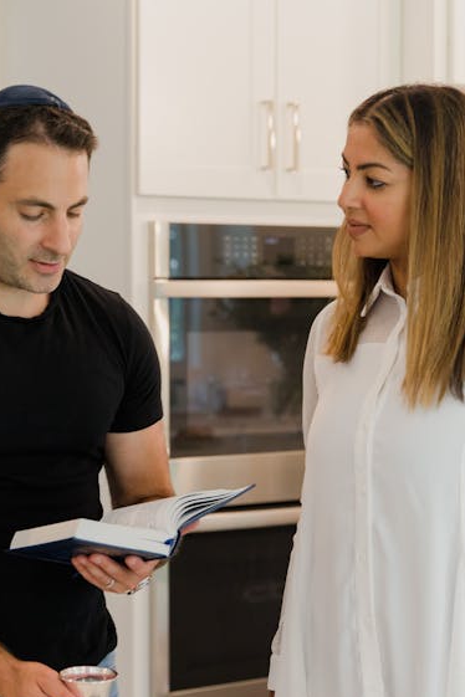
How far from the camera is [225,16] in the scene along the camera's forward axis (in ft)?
12.3

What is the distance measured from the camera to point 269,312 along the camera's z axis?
3.86 meters

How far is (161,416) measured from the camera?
2323 mm

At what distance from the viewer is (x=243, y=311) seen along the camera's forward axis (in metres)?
3.81

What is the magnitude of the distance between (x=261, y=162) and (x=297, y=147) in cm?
11

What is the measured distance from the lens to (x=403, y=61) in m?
4.13

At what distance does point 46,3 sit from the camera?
3871mm

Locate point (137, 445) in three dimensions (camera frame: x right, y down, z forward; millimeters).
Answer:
(-128, 130, 2286)

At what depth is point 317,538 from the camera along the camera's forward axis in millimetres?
2089

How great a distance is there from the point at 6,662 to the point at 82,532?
19 centimetres

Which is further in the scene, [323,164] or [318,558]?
[323,164]

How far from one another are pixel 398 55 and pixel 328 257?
1.78ft

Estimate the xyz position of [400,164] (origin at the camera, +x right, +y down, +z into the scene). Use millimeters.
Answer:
(209, -229, 2130)

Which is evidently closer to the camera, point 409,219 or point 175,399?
point 409,219

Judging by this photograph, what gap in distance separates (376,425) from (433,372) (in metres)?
0.09

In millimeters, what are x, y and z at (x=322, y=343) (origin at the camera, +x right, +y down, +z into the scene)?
(118, -6, 2240)

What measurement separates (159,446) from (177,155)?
149cm

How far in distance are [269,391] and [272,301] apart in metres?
0.21

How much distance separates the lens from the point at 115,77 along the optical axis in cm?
367

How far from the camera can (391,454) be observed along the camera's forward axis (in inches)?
79.3

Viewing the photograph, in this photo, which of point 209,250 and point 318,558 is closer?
point 318,558
